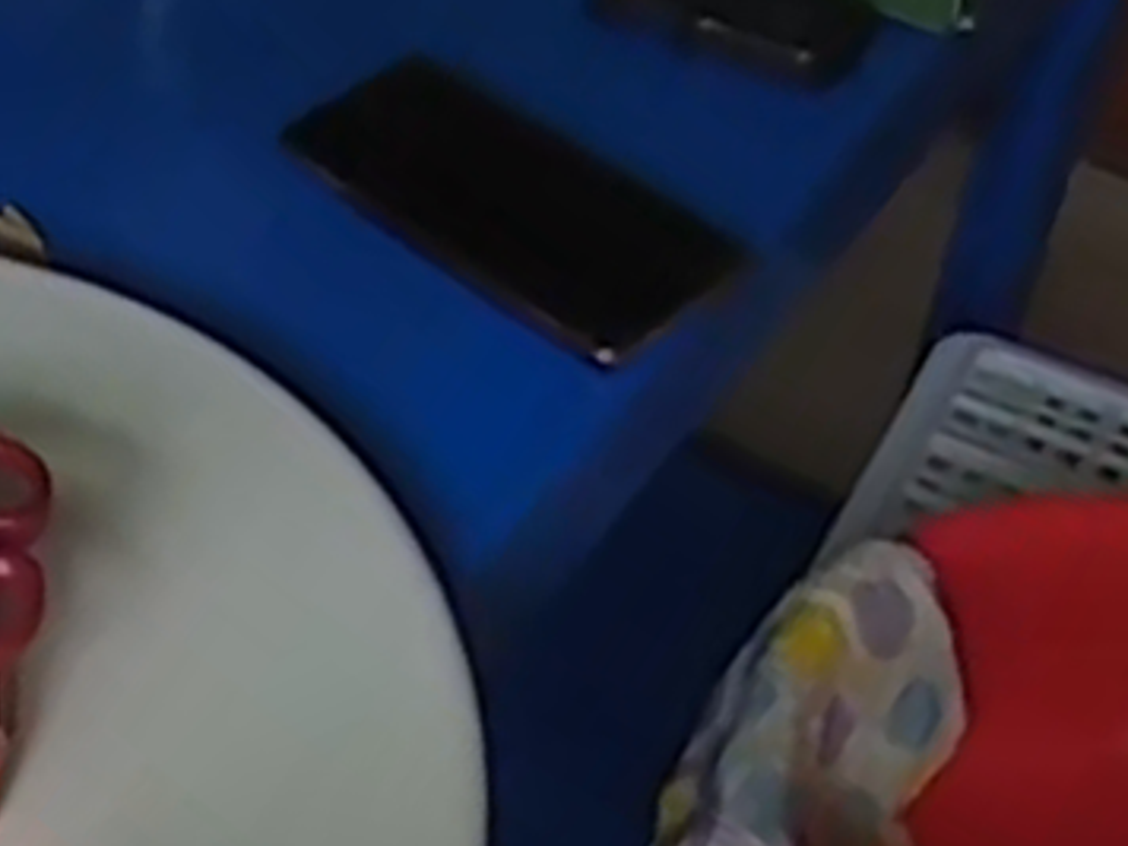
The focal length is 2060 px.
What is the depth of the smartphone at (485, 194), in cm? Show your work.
Opposite edges: (339, 94), (685, 314)
Real size across the line of sight ≈ 14.4 cm
Size in the image = √((685 - 339)² + (314 - 94)²) = 410 px
Depth = focal length · real size / size in the image = 2060 · 14.4 / 410 = 72.4 cm
